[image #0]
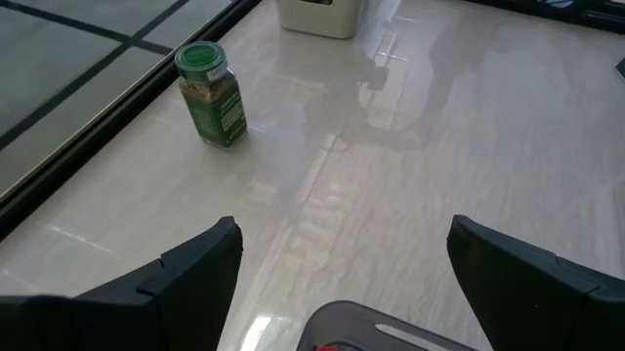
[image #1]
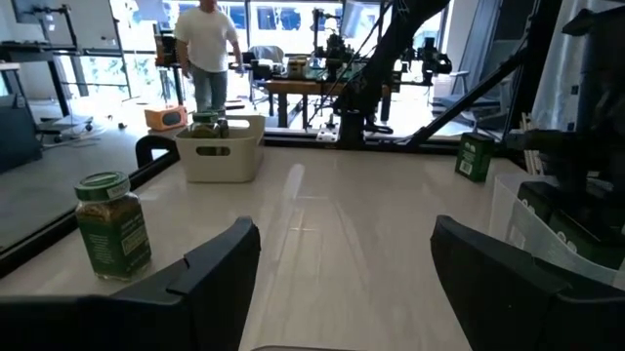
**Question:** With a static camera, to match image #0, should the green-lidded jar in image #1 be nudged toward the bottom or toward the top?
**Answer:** toward the top

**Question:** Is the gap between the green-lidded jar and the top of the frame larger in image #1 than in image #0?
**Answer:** yes

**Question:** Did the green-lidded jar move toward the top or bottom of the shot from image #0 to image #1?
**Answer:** bottom

